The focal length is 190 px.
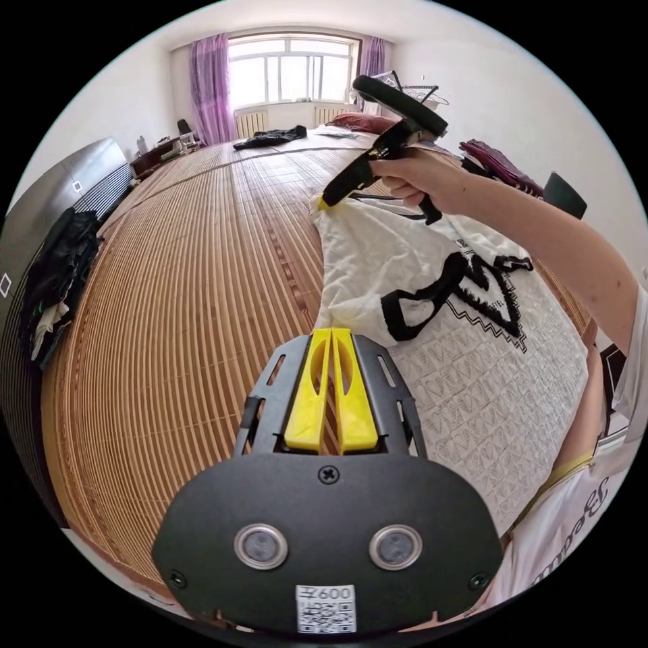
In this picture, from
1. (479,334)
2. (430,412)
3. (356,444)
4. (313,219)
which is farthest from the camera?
(313,219)

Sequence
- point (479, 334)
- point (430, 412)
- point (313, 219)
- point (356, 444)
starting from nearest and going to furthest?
point (356, 444)
point (430, 412)
point (479, 334)
point (313, 219)

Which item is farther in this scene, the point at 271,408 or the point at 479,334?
the point at 479,334

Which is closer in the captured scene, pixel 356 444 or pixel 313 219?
pixel 356 444

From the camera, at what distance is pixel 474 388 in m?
0.183

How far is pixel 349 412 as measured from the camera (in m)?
0.073

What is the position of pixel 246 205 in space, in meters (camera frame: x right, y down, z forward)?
(-0.179, -0.275, 0.346)

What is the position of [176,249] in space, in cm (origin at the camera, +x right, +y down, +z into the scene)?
(-29.4, -15.8, 28.2)

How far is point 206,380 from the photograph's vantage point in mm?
183

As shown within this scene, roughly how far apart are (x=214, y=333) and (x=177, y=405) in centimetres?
9.7

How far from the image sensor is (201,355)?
7.71 inches

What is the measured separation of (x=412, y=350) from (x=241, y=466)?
20.1 cm

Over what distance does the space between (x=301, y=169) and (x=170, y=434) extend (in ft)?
2.240

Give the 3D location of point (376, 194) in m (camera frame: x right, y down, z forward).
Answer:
(0.123, -0.334, 0.389)

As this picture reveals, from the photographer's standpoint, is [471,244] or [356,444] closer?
[356,444]

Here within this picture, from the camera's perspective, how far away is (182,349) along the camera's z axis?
0.197 m

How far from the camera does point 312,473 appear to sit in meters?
0.046

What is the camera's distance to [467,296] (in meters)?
0.242

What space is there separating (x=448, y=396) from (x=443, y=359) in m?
0.044

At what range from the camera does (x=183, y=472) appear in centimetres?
13.2

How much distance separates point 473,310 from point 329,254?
229 millimetres

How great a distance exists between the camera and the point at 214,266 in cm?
26.1

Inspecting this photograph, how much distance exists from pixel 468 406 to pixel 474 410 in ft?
0.041
